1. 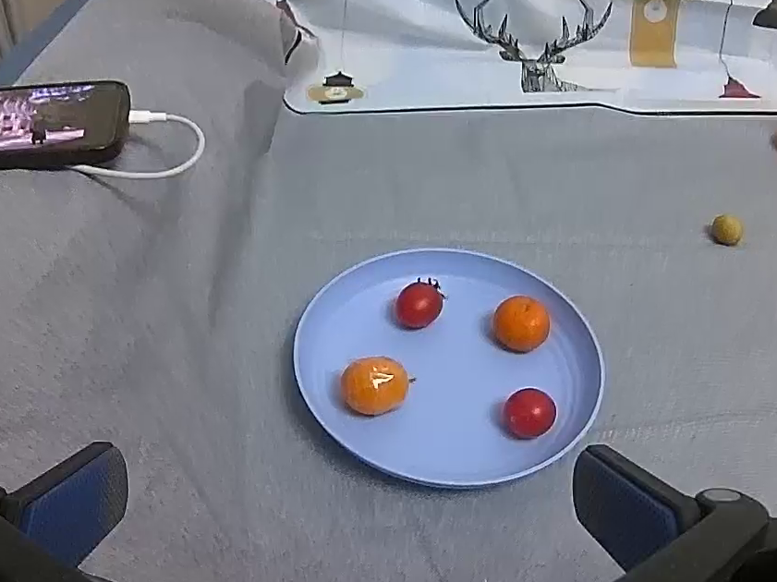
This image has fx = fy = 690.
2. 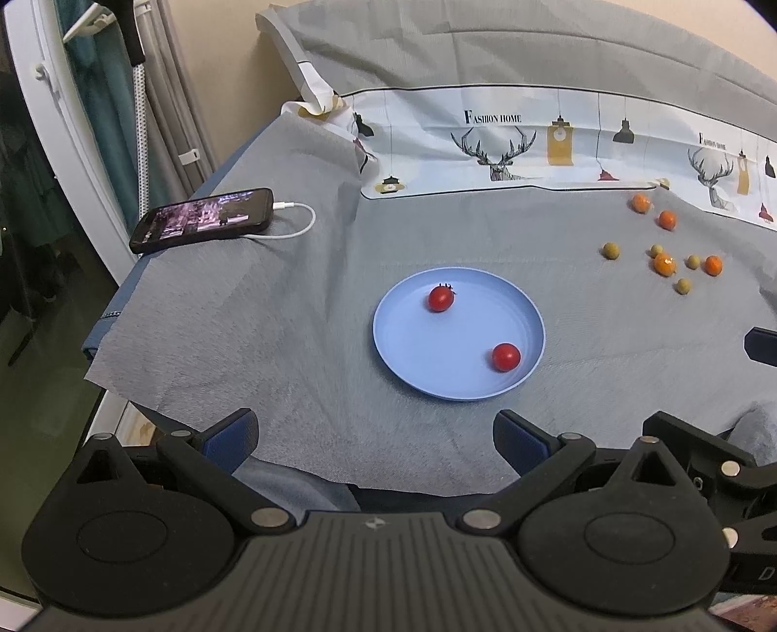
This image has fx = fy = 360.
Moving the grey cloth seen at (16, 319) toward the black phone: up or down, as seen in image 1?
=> Up.
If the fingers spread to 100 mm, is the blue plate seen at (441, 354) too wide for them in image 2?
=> Yes.
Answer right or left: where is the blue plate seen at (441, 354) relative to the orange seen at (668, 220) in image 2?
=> Left.
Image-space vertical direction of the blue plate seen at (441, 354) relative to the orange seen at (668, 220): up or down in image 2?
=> Down.
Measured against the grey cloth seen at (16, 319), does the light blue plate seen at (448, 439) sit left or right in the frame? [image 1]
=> Right.
